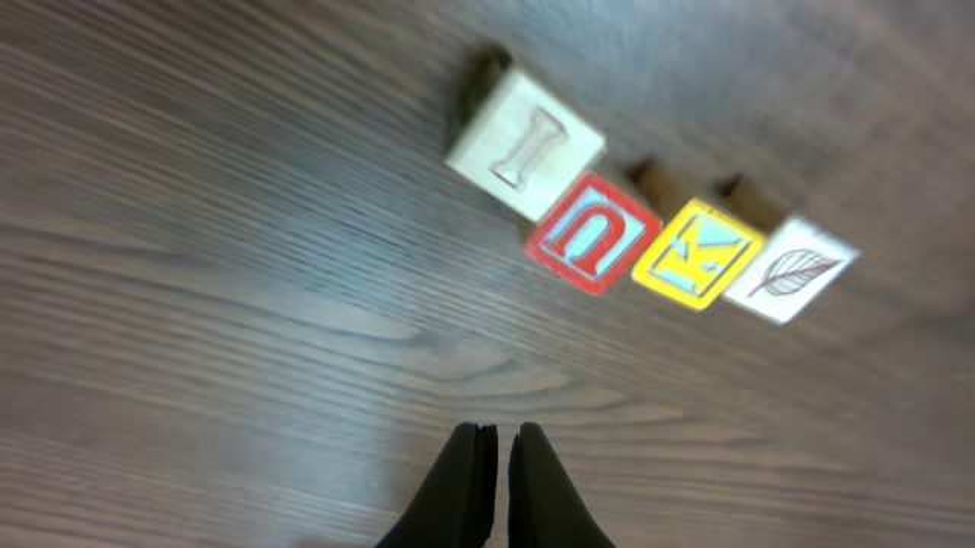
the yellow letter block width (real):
29 millimeters
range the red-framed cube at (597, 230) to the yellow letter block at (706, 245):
33 millimeters
